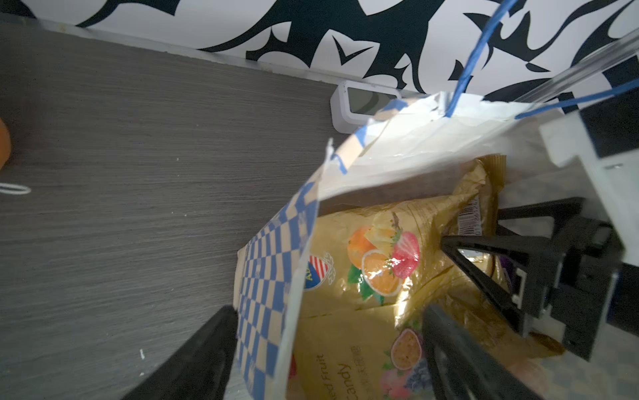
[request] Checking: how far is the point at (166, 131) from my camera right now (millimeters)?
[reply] About 308 mm.
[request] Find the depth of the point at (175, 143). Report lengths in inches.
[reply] Somewhere near 12.1 in.
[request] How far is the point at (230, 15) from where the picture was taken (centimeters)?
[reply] Approximately 34.1 cm.
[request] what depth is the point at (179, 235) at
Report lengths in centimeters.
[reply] 28.2 cm or so.
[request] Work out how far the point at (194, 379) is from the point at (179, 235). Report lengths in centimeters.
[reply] Estimated: 26.0 cm.
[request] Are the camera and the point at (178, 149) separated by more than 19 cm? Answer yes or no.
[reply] Yes
